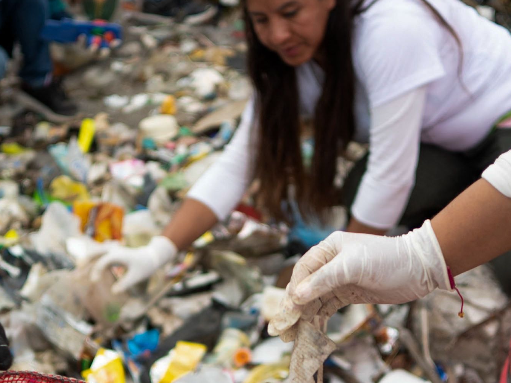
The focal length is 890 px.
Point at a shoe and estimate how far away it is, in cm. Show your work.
Location: (180, 7)
Opposite edges: (142, 4), (216, 10)
Size in pixels = sqrt((216 - 142)^2 + (10 - 4)^2) = 74 px
Real size: about 23.8 cm
Depth = focal length * real size / size in pixels = 890 * 23.8 / 74 = 286.2 cm
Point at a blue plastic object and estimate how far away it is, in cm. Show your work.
Location: (81, 31)
Opposite edges: (42, 32), (121, 33)
Size in pixels = sqrt((121 - 42)^2 + (33 - 32)^2) = 79 px
Real size: about 21.3 cm
Depth = focal length * real size / size in pixels = 890 * 21.3 / 79 = 240.0 cm
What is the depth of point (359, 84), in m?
1.357
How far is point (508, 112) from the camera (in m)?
1.416
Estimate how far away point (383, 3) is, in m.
1.291
